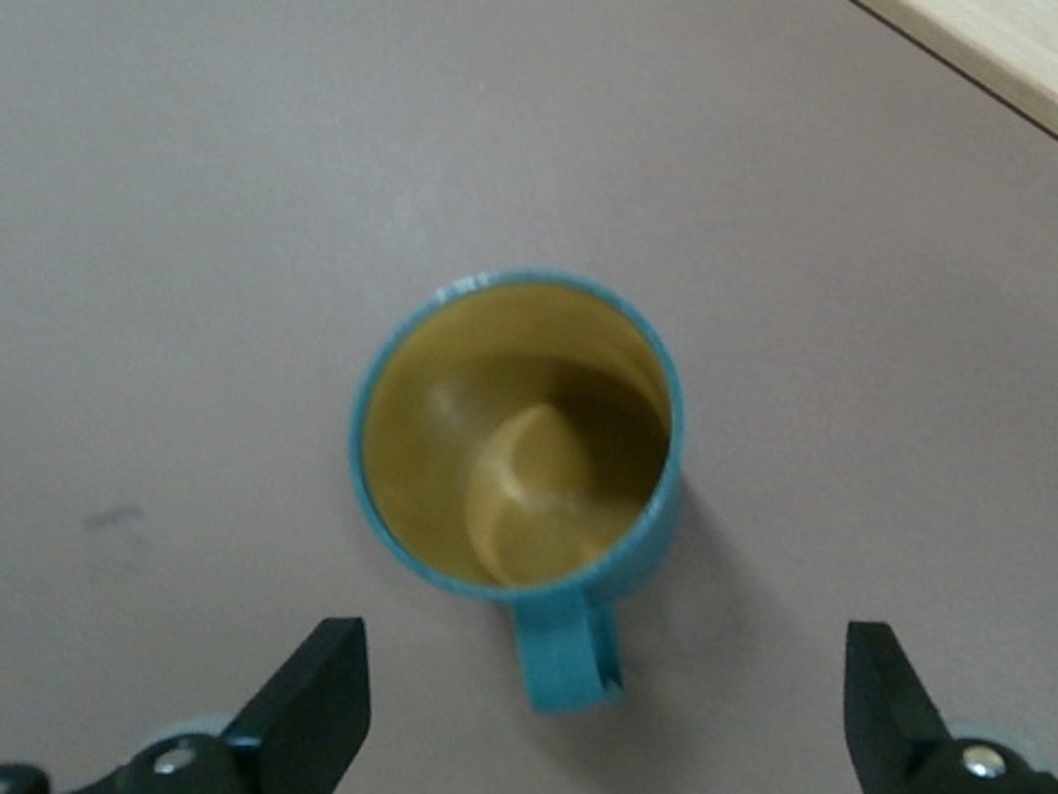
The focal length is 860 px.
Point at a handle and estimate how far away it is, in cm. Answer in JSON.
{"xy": [567, 634], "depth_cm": 19.9}
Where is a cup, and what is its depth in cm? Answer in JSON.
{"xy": [516, 413], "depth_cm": 30.1}
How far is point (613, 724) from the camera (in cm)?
27.0
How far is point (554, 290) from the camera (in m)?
0.225
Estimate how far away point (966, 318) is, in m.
0.316
